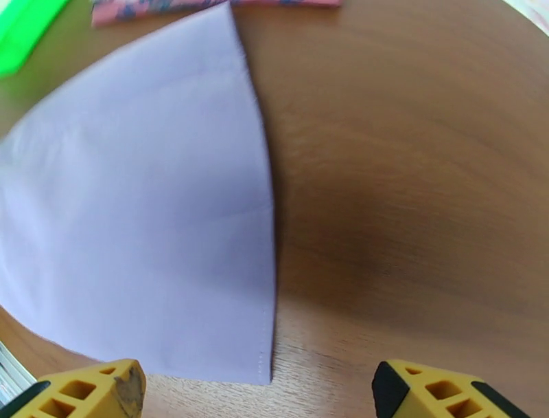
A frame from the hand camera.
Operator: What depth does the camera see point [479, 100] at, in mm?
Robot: 185 mm
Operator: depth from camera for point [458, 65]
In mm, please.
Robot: 190 mm
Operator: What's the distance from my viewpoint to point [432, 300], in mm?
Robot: 175 mm
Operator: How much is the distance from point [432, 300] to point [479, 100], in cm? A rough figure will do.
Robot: 19 cm
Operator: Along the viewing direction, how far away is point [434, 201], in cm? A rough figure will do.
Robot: 18 cm
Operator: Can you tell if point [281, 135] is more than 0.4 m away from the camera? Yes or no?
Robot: No
